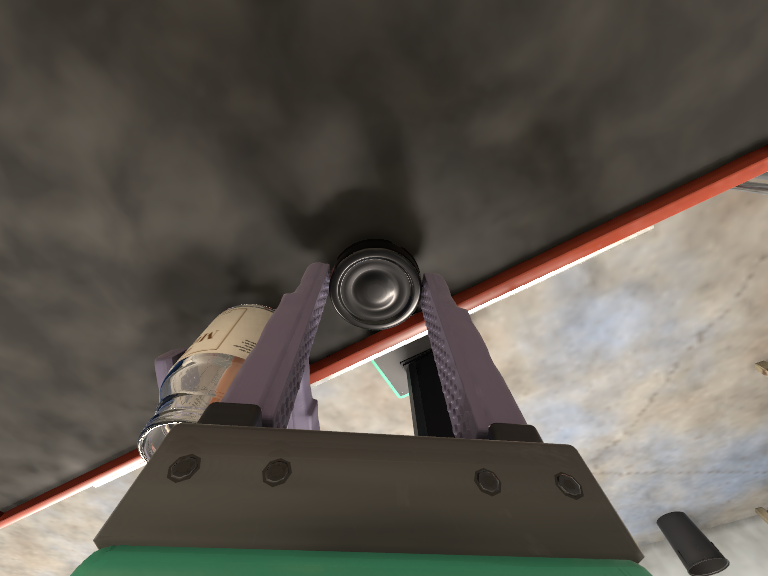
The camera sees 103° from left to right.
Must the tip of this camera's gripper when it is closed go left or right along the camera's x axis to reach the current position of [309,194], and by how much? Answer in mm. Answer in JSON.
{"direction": "left", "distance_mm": 37}

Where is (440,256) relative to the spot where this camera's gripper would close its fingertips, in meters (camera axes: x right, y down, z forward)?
(0.039, -0.016, 0.017)

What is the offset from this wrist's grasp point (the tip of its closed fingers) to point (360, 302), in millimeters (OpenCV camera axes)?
(-8, 11, -6)

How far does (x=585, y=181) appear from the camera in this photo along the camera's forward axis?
0.550 ft

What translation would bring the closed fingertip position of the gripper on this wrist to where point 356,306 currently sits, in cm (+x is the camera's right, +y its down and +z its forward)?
(-1.0, 1.3, -0.5)

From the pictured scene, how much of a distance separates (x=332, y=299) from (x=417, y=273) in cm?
4.7

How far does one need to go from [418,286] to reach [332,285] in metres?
0.044

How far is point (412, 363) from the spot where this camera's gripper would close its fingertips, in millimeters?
990

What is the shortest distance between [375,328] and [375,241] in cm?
4.8

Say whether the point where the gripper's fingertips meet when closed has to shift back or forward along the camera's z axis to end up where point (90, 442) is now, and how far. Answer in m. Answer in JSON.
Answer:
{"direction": "forward", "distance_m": 0.084}

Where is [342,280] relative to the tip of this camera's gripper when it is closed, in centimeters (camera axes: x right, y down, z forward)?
(-1.7, 0.0, -1.2)

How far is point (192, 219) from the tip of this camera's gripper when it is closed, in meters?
0.110

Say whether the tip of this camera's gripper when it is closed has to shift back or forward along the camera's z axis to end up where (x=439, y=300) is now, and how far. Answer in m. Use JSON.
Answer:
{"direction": "back", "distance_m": 0.030}

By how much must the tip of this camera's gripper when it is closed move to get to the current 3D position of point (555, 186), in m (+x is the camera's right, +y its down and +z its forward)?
(0.100, -0.053, 0.000)

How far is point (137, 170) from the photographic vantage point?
0.160 metres

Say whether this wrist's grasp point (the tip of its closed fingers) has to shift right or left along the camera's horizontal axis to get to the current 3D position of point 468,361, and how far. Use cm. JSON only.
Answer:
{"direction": "right", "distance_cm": 3.2}

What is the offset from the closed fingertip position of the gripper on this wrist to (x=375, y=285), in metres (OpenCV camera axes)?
(0.000, 0.002, -0.011)

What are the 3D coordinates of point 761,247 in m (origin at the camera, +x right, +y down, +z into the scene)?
(1.526, -0.164, 1.224)

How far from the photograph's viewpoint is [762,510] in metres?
2.070

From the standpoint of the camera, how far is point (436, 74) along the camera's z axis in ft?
0.473
